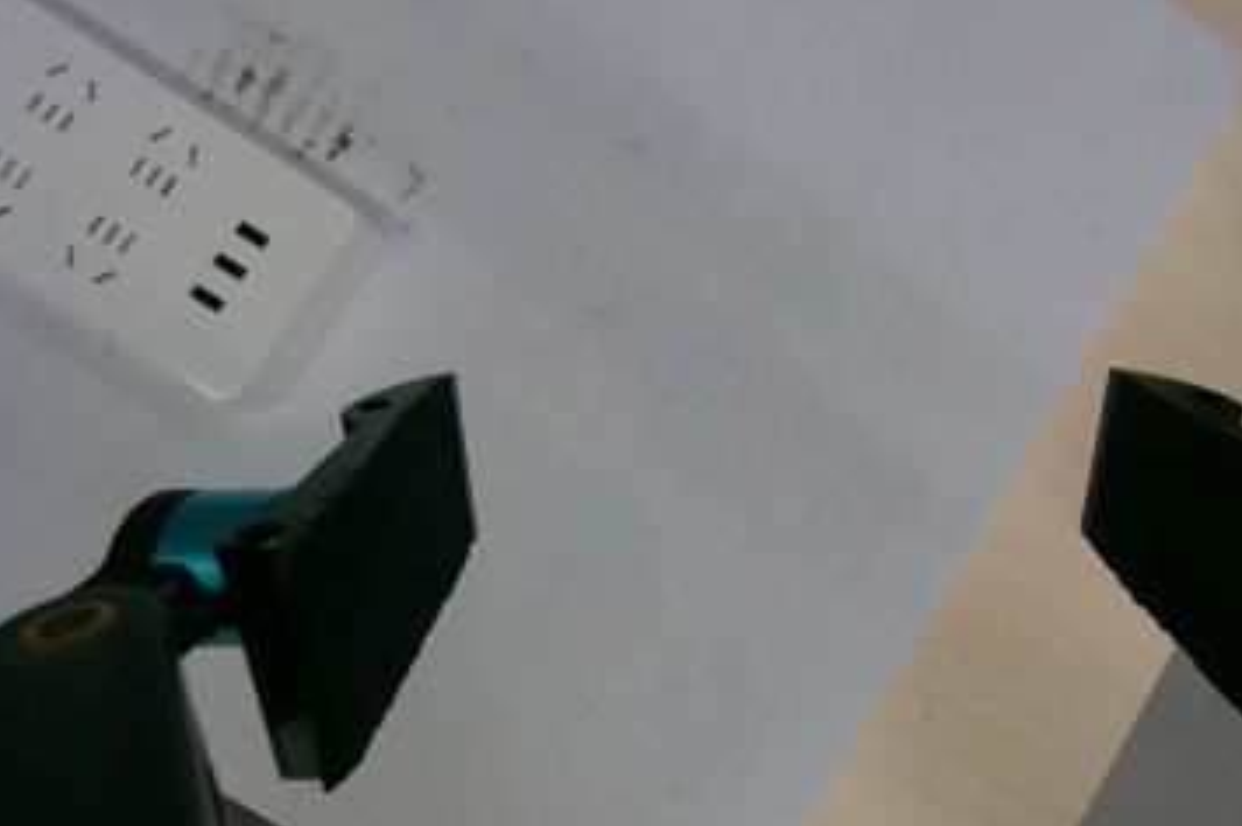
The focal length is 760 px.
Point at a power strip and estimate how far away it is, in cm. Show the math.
Pixel: (141, 204)
Edge pixels: (53, 303), (183, 99)
Span in the image = √((183 - 53)² + (303 - 99)²) = 242 px
Real span ≈ 8.7 cm
Depth = focal length · real span / span in the image = 760 · 8.7 / 242 = 27.3 cm
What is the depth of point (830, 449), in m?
0.324
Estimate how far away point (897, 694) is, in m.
0.336
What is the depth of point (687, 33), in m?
0.327
